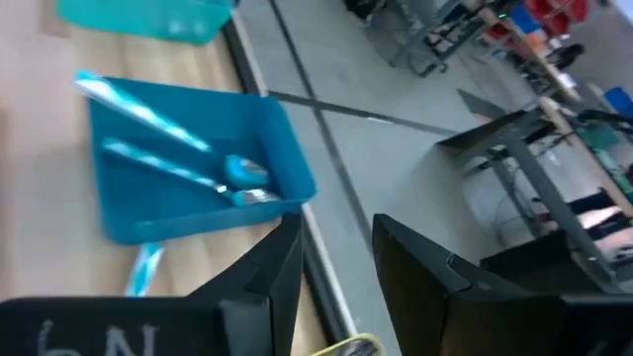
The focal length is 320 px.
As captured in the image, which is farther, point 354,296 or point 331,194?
point 331,194

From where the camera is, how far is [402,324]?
82 millimetres

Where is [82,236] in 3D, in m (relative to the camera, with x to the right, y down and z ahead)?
(-0.178, 0.048, 0.245)

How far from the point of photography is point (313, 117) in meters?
1.99

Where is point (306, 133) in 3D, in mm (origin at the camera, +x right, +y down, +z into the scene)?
(-48, -242, 1868)

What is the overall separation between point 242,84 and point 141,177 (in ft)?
0.66

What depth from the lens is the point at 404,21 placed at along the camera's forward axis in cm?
363.4

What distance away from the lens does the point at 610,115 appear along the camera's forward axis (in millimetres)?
2375

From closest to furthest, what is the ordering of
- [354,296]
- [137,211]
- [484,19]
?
1. [137,211]
2. [354,296]
3. [484,19]

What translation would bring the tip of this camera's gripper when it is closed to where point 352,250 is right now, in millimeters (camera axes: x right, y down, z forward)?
(178, 357, 1489)

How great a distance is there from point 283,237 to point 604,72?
6.16 meters

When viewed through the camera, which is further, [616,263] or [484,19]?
[484,19]

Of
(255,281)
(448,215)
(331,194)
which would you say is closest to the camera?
(255,281)

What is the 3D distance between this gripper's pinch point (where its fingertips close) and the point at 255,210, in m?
0.20

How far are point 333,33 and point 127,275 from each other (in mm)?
2883

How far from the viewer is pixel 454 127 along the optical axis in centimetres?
327.0

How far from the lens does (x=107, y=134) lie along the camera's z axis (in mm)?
285

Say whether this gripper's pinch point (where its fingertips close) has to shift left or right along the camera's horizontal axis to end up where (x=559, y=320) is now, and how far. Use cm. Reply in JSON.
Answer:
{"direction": "right", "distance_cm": 1.6}

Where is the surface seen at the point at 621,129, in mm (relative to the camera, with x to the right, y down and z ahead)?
(2324, -345, 2410)

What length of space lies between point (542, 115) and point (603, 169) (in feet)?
1.68

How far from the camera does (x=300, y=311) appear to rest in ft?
1.04

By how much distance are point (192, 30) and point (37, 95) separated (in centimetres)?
19.1

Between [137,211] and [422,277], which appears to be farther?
[137,211]

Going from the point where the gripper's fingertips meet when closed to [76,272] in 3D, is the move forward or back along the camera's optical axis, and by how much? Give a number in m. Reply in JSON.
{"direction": "forward", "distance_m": 0.123}

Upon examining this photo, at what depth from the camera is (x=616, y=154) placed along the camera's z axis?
8.141ft

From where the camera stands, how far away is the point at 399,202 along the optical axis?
2.05 meters

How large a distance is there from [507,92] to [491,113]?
1.34 meters
